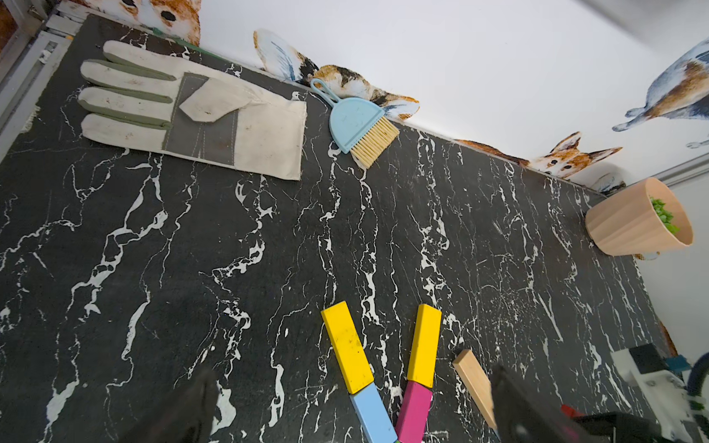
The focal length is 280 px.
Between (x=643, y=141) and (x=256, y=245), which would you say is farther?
(x=643, y=141)

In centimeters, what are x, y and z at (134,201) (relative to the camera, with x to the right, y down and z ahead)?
(-23.4, -2.0, 30.1)

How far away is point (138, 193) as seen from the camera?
304mm

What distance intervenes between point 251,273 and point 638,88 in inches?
26.21

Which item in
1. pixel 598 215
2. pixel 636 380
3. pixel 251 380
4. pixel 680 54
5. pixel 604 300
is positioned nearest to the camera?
pixel 251 380

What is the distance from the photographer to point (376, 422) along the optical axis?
0.299m

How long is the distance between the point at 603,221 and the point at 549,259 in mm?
172

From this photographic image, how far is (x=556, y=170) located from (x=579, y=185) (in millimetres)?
111

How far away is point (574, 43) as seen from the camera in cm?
40.6

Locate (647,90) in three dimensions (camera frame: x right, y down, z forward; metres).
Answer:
(0.496, -0.207, 0.471)

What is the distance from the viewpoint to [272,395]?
0.937 feet

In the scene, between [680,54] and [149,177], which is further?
[680,54]

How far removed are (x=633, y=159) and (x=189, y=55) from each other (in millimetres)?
887

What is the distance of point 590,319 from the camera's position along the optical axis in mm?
511

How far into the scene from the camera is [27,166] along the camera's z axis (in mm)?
276

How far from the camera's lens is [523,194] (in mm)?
567

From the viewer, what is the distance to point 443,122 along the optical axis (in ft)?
1.777

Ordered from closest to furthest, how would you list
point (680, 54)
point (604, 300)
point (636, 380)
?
point (636, 380) → point (680, 54) → point (604, 300)

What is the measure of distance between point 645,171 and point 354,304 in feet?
2.570

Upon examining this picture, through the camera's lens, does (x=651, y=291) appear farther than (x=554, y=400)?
Yes

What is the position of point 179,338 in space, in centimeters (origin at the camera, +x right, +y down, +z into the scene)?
(-17.0, 10.7, 27.4)

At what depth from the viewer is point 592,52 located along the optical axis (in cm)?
41.7

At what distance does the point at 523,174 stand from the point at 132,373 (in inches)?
27.12
